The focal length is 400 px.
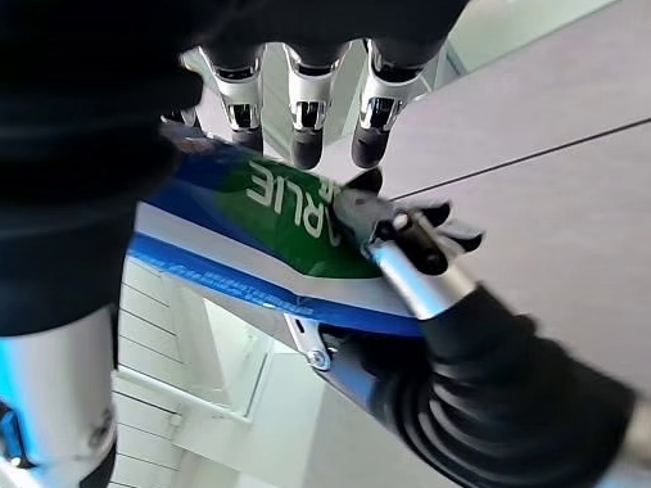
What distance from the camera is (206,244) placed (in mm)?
123

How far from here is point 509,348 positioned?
0.132 meters

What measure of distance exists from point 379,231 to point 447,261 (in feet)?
0.076

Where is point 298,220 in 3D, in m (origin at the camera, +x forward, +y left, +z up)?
(0.142, 0.010, 0.008)

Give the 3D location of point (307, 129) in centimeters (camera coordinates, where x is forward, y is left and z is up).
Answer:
(19.5, 0.9, 5.5)

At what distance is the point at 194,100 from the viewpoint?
70 millimetres

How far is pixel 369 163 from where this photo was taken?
20.1cm

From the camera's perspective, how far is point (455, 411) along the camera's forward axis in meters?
0.141

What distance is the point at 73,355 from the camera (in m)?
0.066

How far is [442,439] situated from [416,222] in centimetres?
7.8

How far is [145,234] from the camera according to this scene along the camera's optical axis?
0.115 m

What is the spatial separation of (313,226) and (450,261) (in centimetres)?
4.6

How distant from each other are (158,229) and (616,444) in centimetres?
15.8

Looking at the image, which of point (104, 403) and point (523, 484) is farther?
point (523, 484)

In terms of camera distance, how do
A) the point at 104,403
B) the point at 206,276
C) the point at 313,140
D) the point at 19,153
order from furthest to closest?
the point at 313,140
the point at 206,276
the point at 104,403
the point at 19,153

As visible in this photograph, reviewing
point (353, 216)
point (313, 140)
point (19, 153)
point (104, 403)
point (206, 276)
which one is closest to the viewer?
point (19, 153)

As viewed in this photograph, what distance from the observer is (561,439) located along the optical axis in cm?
13.5

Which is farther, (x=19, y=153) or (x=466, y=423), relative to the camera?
(x=466, y=423)

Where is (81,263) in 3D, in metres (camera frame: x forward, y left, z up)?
(0.060, 0.038, -0.003)

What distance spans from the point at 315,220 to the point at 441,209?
0.078m

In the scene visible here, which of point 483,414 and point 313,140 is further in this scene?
point 313,140

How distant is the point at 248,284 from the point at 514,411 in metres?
0.092

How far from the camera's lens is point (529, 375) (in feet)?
0.439
